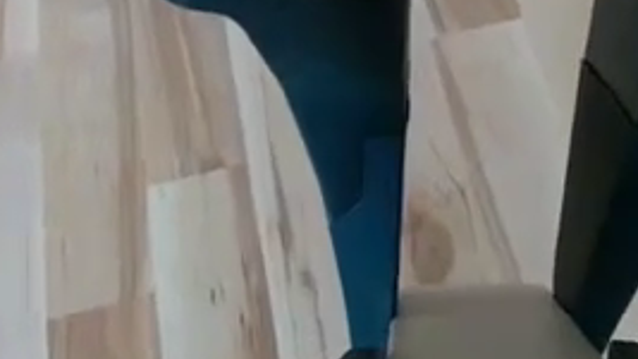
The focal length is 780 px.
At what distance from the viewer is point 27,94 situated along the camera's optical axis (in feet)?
1.232

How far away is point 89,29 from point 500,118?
198mm

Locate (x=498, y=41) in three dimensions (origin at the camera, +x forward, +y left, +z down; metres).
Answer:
(0.343, -0.080, -0.061)

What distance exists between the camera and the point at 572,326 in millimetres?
113

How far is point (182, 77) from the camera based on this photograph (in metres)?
0.364

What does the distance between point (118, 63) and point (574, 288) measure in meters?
0.293

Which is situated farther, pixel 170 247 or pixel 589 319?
pixel 170 247

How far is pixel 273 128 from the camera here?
342 mm

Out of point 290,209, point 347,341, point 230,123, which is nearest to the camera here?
point 347,341

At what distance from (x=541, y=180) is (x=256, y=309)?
12.4 centimetres

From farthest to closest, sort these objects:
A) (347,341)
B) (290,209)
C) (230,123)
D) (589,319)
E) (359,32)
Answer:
1. (230,123)
2. (290,209)
3. (347,341)
4. (589,319)
5. (359,32)

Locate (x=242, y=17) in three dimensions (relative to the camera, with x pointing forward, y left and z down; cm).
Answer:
(9.8, 0.9, -1.9)

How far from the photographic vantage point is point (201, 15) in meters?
0.381

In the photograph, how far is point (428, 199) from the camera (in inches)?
12.25

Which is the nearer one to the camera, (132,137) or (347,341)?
(347,341)

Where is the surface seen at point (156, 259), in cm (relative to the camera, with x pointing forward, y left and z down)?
(32.0, 6.4, 3.3)

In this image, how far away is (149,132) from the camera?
352 mm

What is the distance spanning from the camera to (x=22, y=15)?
40.1cm

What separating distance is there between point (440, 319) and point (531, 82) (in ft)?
0.756

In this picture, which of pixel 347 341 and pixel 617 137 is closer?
pixel 617 137

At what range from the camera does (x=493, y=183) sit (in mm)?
309

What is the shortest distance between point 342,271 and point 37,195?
25.8cm

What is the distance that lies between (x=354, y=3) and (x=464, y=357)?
0.156 ft
